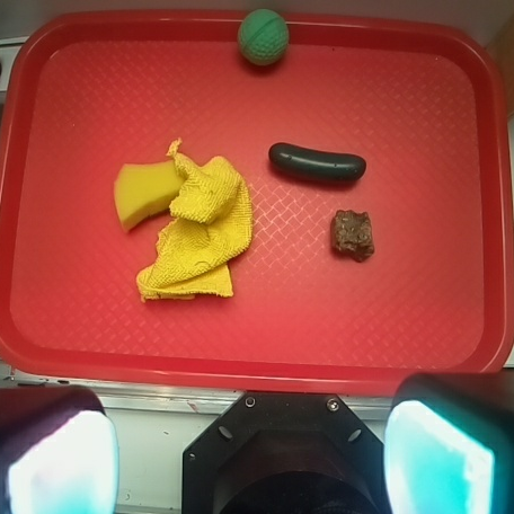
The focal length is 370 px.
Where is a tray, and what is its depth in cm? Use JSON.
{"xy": [436, 306], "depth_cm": 28.4}
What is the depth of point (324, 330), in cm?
28.5
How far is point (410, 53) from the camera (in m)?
0.303
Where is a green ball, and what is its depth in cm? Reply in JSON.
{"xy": [265, 36], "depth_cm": 27.8}
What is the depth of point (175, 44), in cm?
31.0
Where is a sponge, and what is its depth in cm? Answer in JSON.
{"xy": [143, 195], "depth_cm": 28.0}
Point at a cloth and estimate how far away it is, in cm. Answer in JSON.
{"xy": [200, 230], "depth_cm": 26.1}
